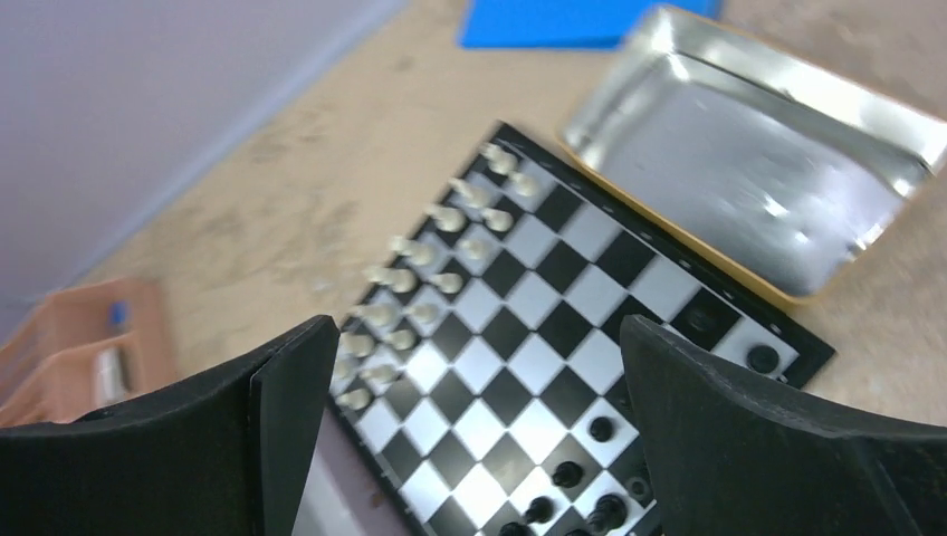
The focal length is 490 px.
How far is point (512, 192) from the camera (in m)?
0.379
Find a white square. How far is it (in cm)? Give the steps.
Location: (537, 430)
Endpoints: (520, 414), (553, 447)
Size in pixels = √((553 − 520)² + (447 − 414)²) = 47 px
Physical size ≈ 3.1 cm
Depth = focal length × physical size ÷ size in pixels = 490 × 3.1 ÷ 47 = 32.3 cm
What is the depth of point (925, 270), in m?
0.265
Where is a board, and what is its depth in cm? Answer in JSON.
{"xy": [465, 430], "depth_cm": 35.2}
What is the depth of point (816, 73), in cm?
28.0
